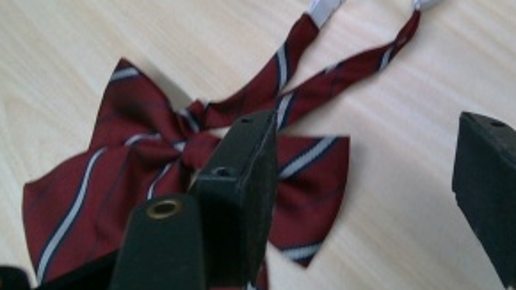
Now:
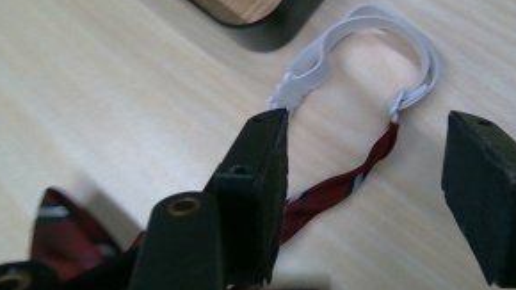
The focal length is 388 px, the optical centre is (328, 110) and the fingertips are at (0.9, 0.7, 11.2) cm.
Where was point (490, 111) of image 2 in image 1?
[498, 14]
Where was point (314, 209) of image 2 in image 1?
[348, 77]
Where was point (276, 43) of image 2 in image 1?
out of view
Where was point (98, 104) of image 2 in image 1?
[165, 10]
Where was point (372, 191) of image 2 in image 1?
[397, 71]
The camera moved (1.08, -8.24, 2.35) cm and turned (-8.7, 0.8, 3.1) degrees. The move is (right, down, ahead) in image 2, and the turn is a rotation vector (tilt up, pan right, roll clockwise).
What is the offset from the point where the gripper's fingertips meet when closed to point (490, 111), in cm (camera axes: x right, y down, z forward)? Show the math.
In image 1: (498, 14)
Lens distortion: small
Without the rotation = (498, 14) rotated by (8.7, -0.8, -3.1) degrees = (493, -60)
Shift in y = -60 − 111 = -171 px
Pixels from centre = -60 − 110 = -170 px
Depth = (focal length × move down − pixels from centre × move ahead) / shift = (388 × (-8.24) − (-170) × 2.35) / (-171) = (-3197.12 − (-399.5)) / (-171) = -2797.62 / (-171) = 16.4 cm
Right of the camera = (x − centre x) × depth / focal length = (490 − 328) × 16.4 / 388 = 6.8 cm
Down from the camera = (y − centre y) × depth / focal length = (111 − 110) × 16.4 / 388 = 0.0 cm
From the fingertips = (right, down, depth) − fingertips = (6.8, 0.0, 16.4) − (0.9, 0.7, 11.2) = (5.9, -0.7, 5.2) cm
If I closed now, would that point be between the fingertips? no
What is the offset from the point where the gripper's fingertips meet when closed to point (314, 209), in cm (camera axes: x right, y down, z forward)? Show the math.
In image 1: (348, 77)
Lens distortion: small
Without the rotation = (348, 77) rotated by (8.7, -0.8, -3.1) degrees = (340, 16)
Shift in y = 16 − 209 = -193 px
Pixels from centre = 16 − 110 = -94 px
Depth = (focal length × move down − pixels from centre × move ahead) / shift = (388 × (-8.24) − (-94) × 2.35) / (-193) = (-3197.12 − (-220.9)) / (-193) = -2976.22 / (-193) = 15.4 cm
Right of the camera = (x − centre x) × depth / focal length = (314 − 328) × 15.4 / 388 = -0.6 cm
Down from the camera = (y − centre y) × depth / focal length = (209 − 110) × 15.4 / 388 = 3.9 cm
From the fingertips = (right, down, depth) − fingertips = (-0.6, 3.9, 15.4) − (0.9, 0.7, 11.2) = (-1.5, 3.2, 4.2) cm
If I closed now, would that point be between the fingertips? no
